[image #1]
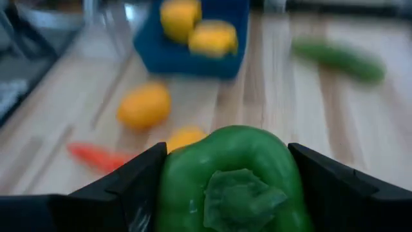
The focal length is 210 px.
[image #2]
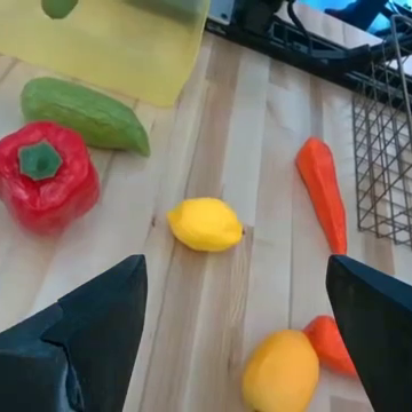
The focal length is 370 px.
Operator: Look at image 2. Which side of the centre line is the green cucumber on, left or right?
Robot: left
